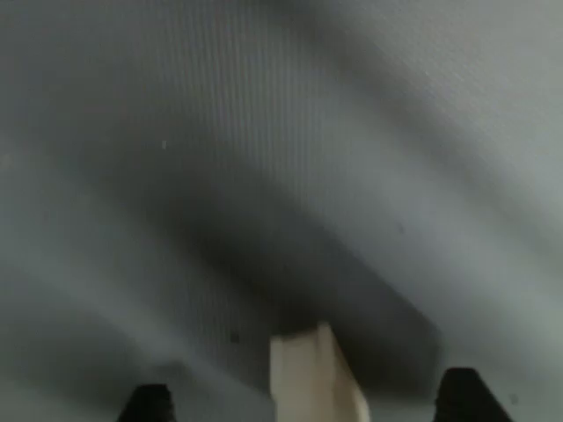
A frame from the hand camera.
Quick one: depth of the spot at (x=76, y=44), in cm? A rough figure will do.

It's 8cm away.

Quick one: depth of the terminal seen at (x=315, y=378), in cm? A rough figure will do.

It's 9cm away.

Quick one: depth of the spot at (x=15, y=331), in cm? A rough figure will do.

It's 10cm away.

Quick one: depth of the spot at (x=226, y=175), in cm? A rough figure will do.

It's 9cm away.

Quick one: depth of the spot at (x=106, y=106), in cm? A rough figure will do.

It's 8cm away.

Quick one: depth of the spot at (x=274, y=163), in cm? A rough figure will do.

It's 9cm away.

